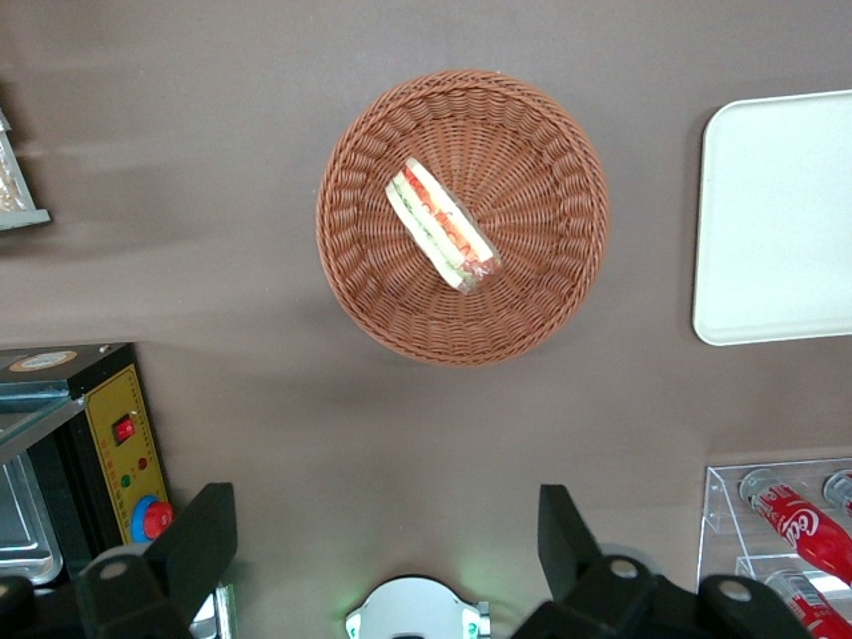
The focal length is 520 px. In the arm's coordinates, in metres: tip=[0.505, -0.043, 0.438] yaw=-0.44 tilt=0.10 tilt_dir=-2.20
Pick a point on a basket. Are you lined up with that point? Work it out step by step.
Basket: at (501, 145)
Going straight down, the gripper lands at: (423, 273)
Offset right in the picture: about 0.082 m
Offset up in the picture: about 0.133 m
Picture right, in the arm's axes = (cos(yaw), sin(yaw)) = (cos(-0.44), sin(-0.44)) = (0.905, -0.426)
Picture up, in the arm's axes = (-sin(yaw), cos(yaw)) = (0.426, 0.905)
Move = offset right * picture right + offset up * picture up = 0.082 * (0.905, -0.426) + 0.133 * (0.426, 0.905) = (0.131, 0.085) m
Goal = tip + move = (0.505, -0.043) + (0.131, 0.085) = (0.636, 0.042) m
Distance to move = sqrt(0.131^2 + 0.085^2) = 0.156 m
Lined up (within 0.02 m)? 0.156 >= 0.02, so no
